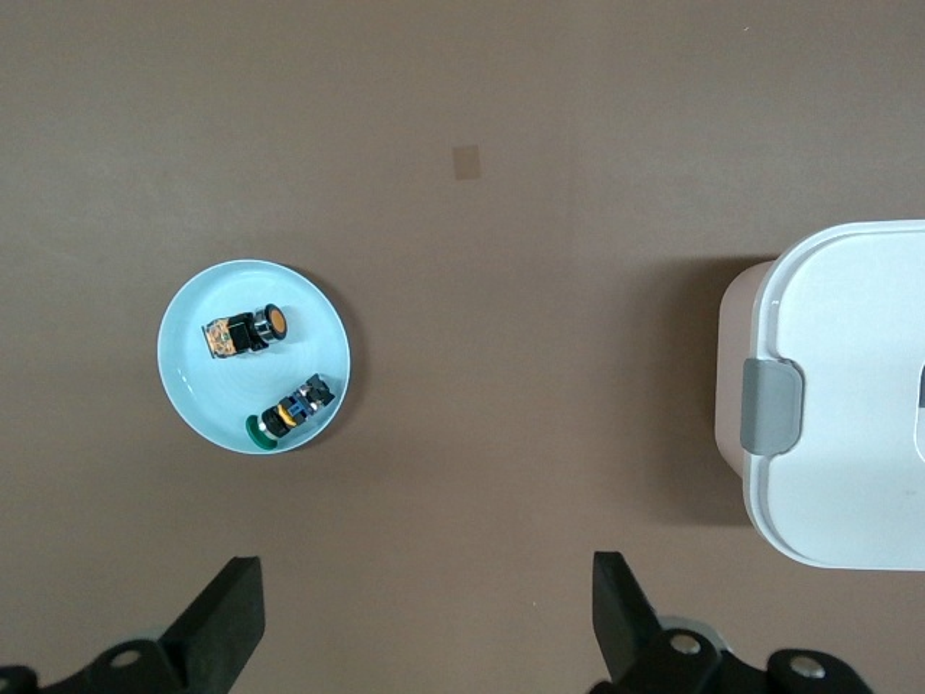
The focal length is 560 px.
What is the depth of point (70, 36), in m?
0.505
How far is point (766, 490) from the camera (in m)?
0.373
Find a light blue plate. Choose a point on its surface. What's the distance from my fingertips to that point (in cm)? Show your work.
Where the fingertips would meet: pixel (431, 565), depth ~ 16.4 cm
Light blue plate: pixel (213, 393), depth ~ 54.1 cm
Ahead = object depth - fingertip depth = 54.1 - 16.4 = 37.7 cm
Right of the fingertips ~ -23.6 cm
Down from the fingertips ~ -2.3 cm
Straight-line distance = sqrt(ahead**2 + right**2 + down**2) = sqrt(37.7**2 + (-23.6)**2 + (-2.3)**2) = 44.5 cm
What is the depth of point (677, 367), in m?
0.516
